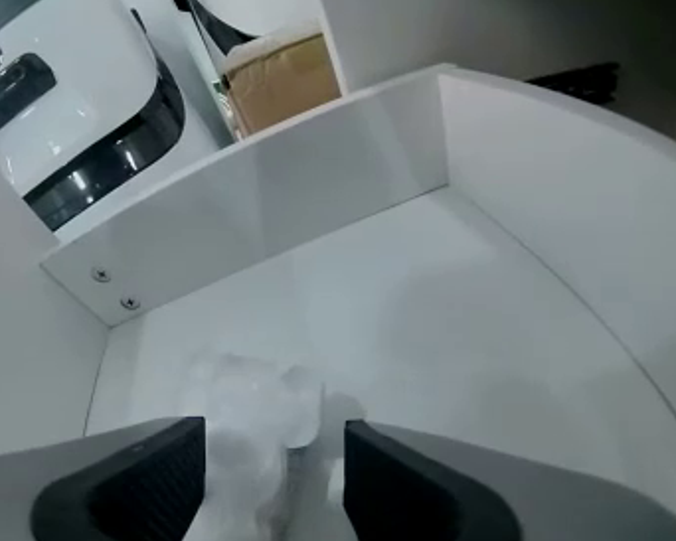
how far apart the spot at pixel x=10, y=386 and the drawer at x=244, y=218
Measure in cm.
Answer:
Roughly 16.8cm
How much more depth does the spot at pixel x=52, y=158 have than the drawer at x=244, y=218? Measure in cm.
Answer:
Roughly 19.7cm
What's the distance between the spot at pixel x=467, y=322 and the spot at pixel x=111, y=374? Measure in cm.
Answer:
Roughly 22.2cm
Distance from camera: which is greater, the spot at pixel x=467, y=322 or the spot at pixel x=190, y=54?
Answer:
The spot at pixel x=190, y=54
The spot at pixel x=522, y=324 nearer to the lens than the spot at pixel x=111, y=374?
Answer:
Yes
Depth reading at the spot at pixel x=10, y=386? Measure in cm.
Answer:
Roughly 9.4cm
